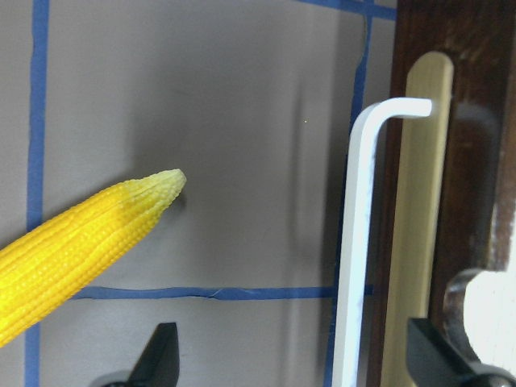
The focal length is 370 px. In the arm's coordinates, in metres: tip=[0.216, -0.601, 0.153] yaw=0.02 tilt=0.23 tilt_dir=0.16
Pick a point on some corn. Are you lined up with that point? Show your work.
Corn: at (47, 265)
Going straight down, the gripper lands at: (235, 251)
Error right in the image ~ -0.125 m
Error up in the image ~ 0.011 m (as if seen from straight overhead; perspective puts the point's pixel below the landing spot)
Image right, in the arm's axes = (cos(yaw), sin(yaw)) = (cos(0.02), sin(0.02)) = (1.000, 0.020)
Image up, in the arm's axes = (-sin(yaw), cos(yaw)) = (-0.020, 1.000)
Move = error right * image right + error up * image up = -0.125 * (1.000, 0.020) + 0.011 * (-0.020, 1.000) = (-0.125, 0.008) m
New position = tip + move = (0.216, -0.601) + (-0.125, 0.008) = (0.091, -0.593) m
Length of the move = sqrt((-0.125)**2 + 0.008**2) = 0.125 m
Lined up (within 0.02 m)? 0.125 >= 0.02, so no
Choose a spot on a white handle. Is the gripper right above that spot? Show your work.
White handle: at (372, 118)
Going straight down, the gripper lands at: (235, 251)
Error right in the image ~ 0.037 m
Error up in the image ~ 0.089 m
Image right, in the arm's axes = (cos(yaw), sin(yaw)) = (cos(0.02), sin(0.02)) = (1.000, 0.020)
Image up, in the arm's axes = (-sin(yaw), cos(yaw)) = (-0.020, 1.000)
Move = error right * image right + error up * image up = 0.037 * (1.000, 0.020) + 0.089 * (-0.020, 1.000) = (0.035, 0.090) m
New position = tip + move = (0.216, -0.601) + (0.035, 0.090) = (0.251, -0.511) m
Length of the move = sqrt(0.035**2 + 0.090**2) = 0.097 m
Lined up (within 0.02 m)? 0.097 >= 0.02, so no
